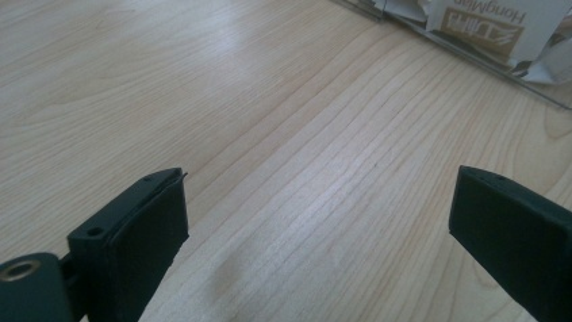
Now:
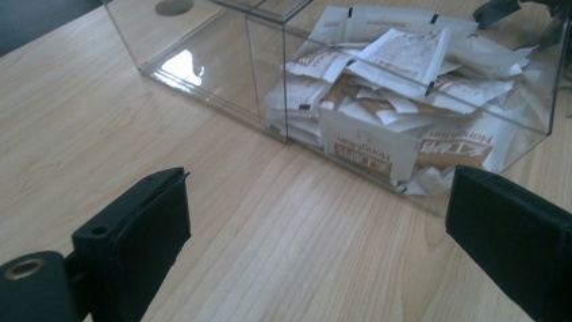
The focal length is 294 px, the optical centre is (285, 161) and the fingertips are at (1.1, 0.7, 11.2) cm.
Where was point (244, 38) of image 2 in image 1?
out of view
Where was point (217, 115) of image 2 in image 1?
out of view
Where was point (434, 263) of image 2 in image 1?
[556, 154]
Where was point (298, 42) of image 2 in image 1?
out of view
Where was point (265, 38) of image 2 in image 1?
out of view
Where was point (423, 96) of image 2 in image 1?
out of view
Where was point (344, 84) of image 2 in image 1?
out of view
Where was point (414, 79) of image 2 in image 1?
out of view
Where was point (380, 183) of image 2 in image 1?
[491, 67]
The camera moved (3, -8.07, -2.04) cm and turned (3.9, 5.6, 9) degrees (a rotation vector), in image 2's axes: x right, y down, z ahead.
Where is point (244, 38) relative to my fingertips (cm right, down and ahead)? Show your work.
Match in image 1: out of view, so can't triangulate
Depth ≈ 18.3 cm
Right of the camera = (x - centre x) × depth / focal length = (244 - 285) × 18.3 / 294 = -2.6 cm
Down from the camera = (y - centre y) × depth / focal length = (38 - 161) × 18.3 / 294 = -7.7 cm
Offset = (right, down, depth) - fingertips = (-2.6, -7.7, 18.3) - (1.1, 0.7, 11.2) = (-3.7, -8.4, 7.1) cm
Between the fingers? no
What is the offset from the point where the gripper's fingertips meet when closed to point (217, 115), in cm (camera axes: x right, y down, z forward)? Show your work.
Match in image 1: out of view, so can't triangulate
Depth ≈ 26.7 cm
Right of the camera = (x - centre x) × depth / focal length = (217 - 285) × 26.7 / 294 = -6.2 cm
Down from the camera = (y - centre y) × depth / focal length = (115 - 161) × 26.7 / 294 = -4.2 cm
Offset = (right, down, depth) - fingertips = (-6.2, -4.2, 26.7) - (1.1, 0.7, 11.2) = (-7.3, -4.9, 15.5) cm
Between the fingers? no
